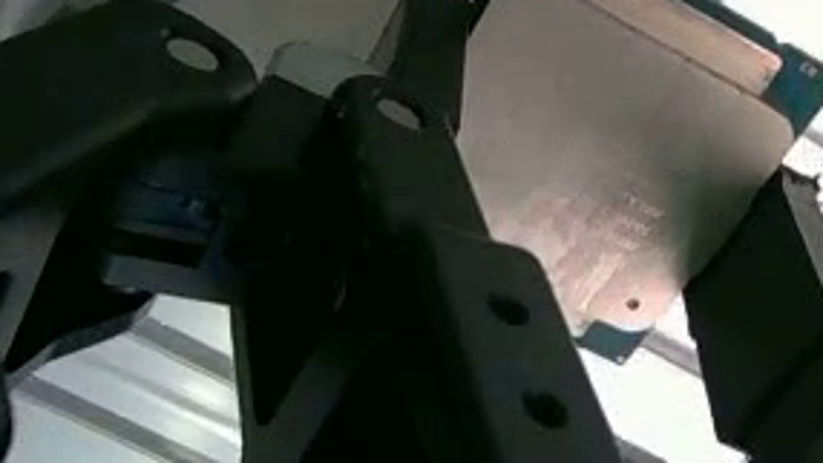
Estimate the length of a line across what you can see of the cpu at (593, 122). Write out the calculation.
Actual span ~ 4.5 cm
Endpoints: (451, 15), (732, 226)
Span in the image = sqrt((732 - 451)**2 + (226 - 15)**2) = 351 px
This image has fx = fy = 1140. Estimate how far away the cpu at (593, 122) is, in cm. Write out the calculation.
Distance = focal length * actual span / span in the image = 1140 * 4.5 / 351 = 14.6 cm
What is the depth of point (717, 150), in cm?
14.1
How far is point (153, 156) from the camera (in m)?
0.099
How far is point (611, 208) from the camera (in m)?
0.145
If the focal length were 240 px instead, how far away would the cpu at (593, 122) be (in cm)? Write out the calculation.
Distance = focal length * actual span / span in the image = 240 * 4.5 / 351 = 3.1 cm
